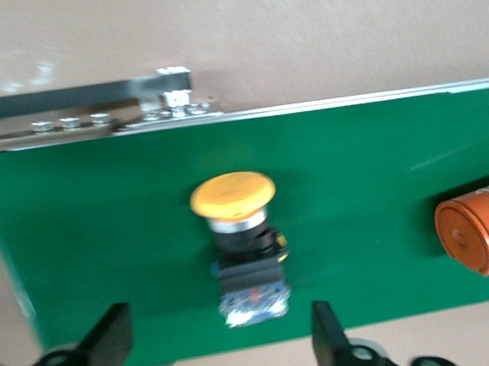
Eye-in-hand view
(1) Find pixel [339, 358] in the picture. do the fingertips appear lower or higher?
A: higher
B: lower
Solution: A
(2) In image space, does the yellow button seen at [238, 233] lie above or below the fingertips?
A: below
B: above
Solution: B
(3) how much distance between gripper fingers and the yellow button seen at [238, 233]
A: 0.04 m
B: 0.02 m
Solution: A
